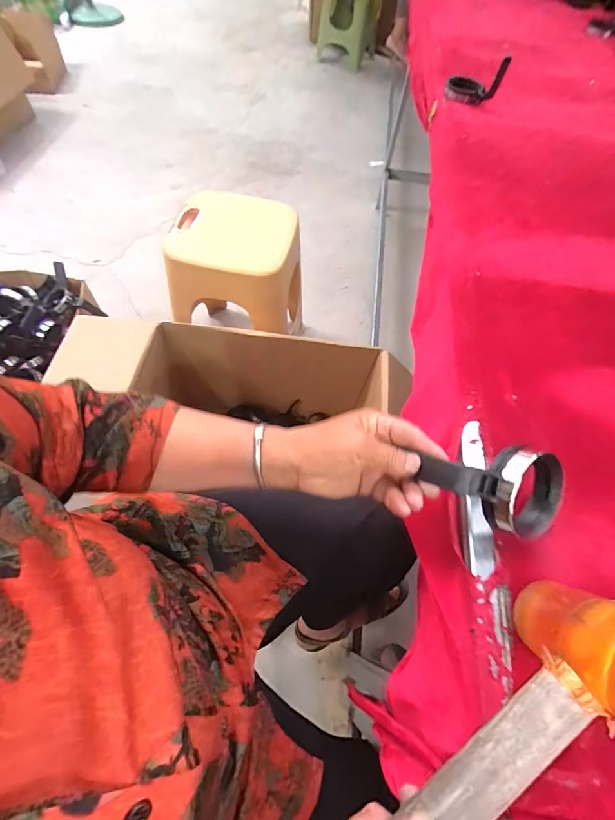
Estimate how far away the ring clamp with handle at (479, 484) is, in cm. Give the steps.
Opposite edges: (419, 469), (561, 501)
Real size parallel to the image plane ≈ 11.5 cm
Size in pixels = √((561 − 419)² + (501 − 469)²) = 146 px
Focal length ≈ 370 px
Distance from the camera = focal length × real size ÷ size in pixels = 370 × 11.5 ÷ 146 = 29.1 cm
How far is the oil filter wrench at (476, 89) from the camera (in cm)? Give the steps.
Opposite edges: (445, 87), (510, 63)
Real size parallel to the image plane ≈ 13.6 cm
Size in pixels = √((510 − 445)² + (87 − 63)²) = 69 px
Distance from the camera = focal length × real size ÷ size in pixels = 370 × 13.6 ÷ 69 = 72.9 cm
